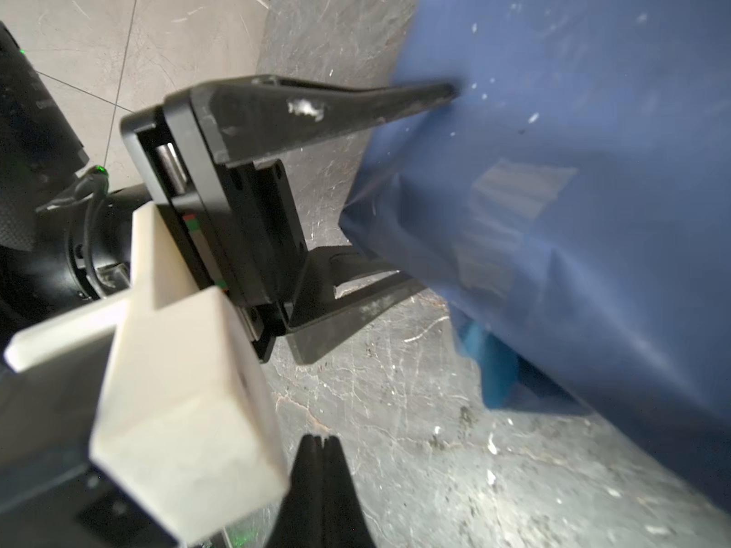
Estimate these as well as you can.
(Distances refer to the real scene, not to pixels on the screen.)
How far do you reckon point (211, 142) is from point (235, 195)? 1.8 centimeters
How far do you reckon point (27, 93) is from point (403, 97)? 14.4 centimeters
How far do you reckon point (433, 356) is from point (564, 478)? 7.0 centimeters
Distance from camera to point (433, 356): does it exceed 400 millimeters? Nope
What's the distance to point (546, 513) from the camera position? 13.7 centimeters
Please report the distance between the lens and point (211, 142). 8.4 centimeters
